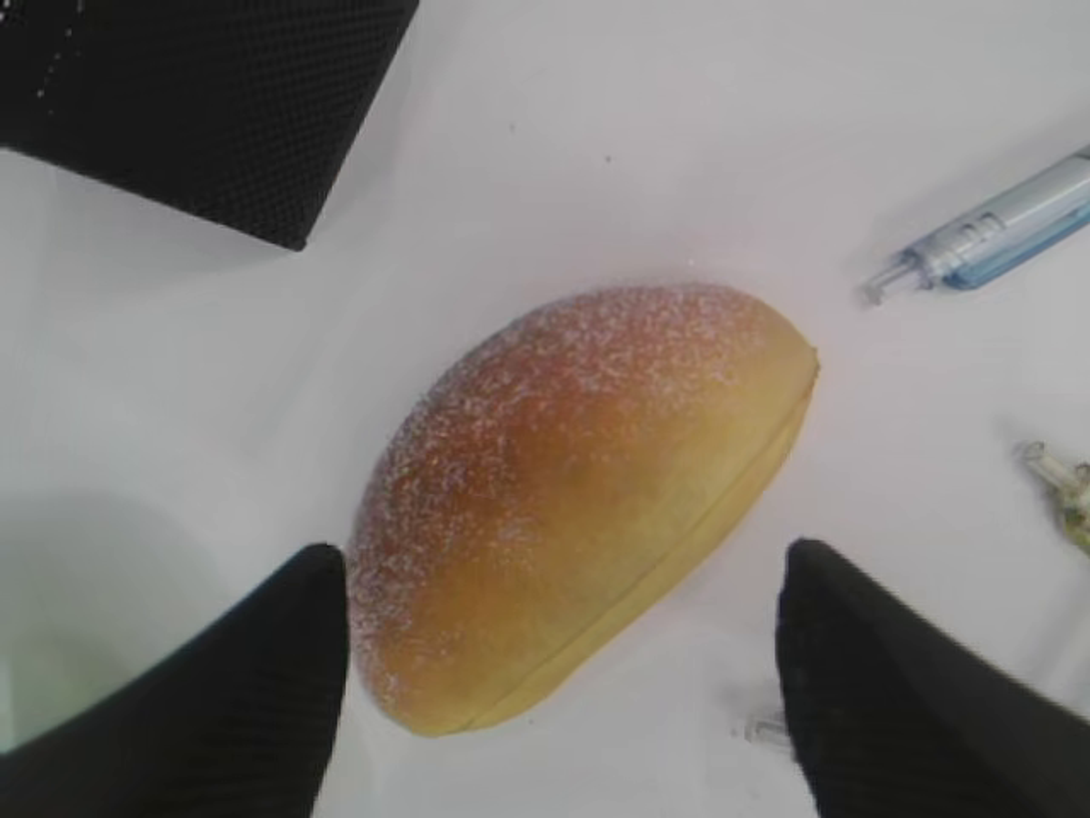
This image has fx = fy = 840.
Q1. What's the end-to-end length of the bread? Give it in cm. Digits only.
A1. 10.4

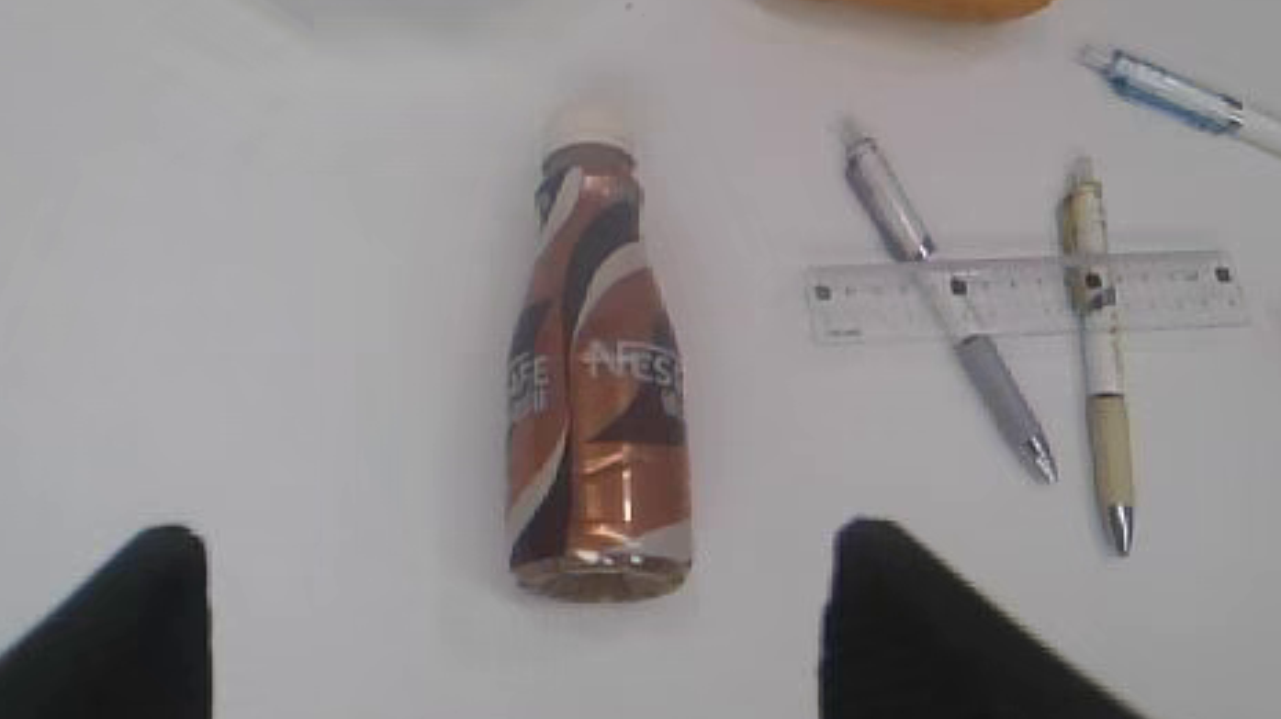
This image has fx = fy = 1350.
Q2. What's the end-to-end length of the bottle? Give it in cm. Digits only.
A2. 15.4

